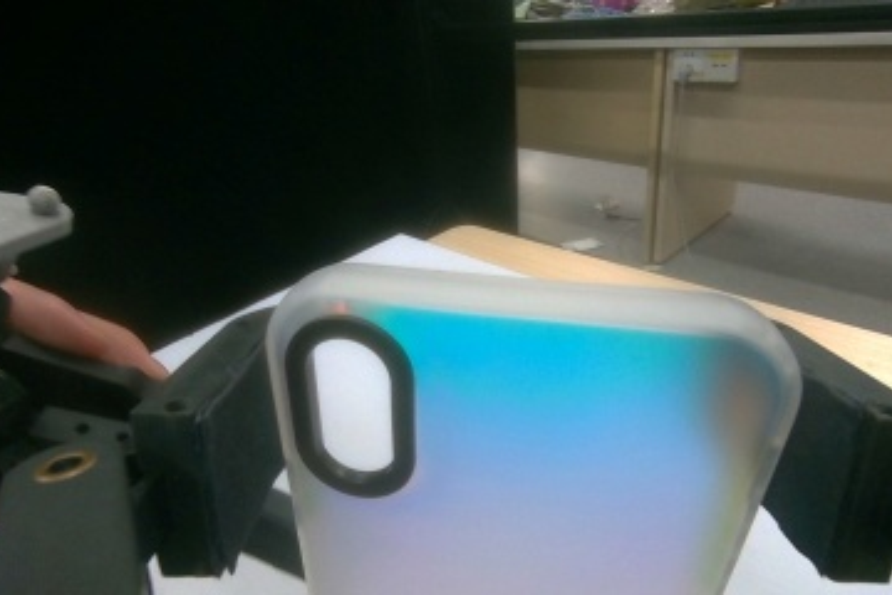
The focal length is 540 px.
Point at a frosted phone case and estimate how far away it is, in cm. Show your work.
Position in the image: (590, 410)
Opposite edges: (281, 430), (786, 430)
Span in pixels = 786 - 281 = 505 px
Actual span ≈ 6.8 cm
Depth = focal length × actual span / span in pixels = 540 × 6.8 / 505 = 7.3 cm
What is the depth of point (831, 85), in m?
1.26
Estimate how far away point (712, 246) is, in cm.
186.2
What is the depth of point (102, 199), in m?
0.85
